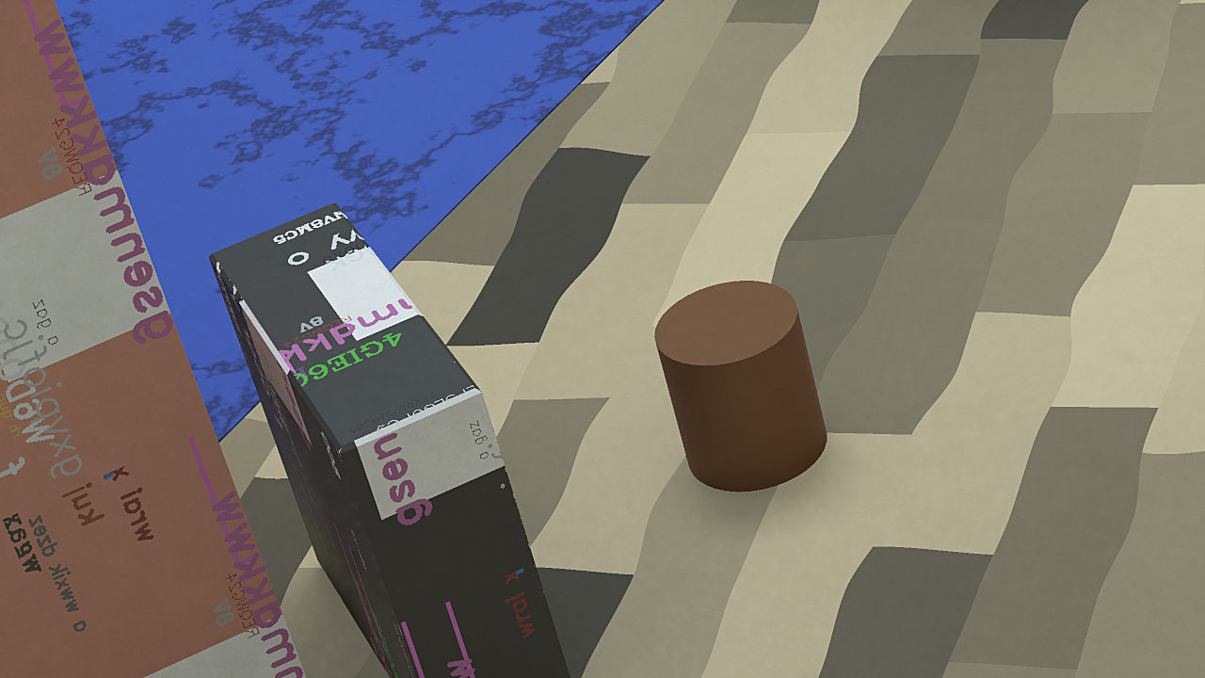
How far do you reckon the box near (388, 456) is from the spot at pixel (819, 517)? 10.6 cm
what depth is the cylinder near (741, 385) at 57.0 cm
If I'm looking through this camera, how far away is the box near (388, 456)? 49.9 cm
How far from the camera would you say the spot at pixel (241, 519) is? 51.4 cm
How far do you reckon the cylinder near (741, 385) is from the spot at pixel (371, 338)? 8.2 cm
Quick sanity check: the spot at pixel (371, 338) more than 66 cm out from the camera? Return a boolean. False
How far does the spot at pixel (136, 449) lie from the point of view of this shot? 50.0 cm
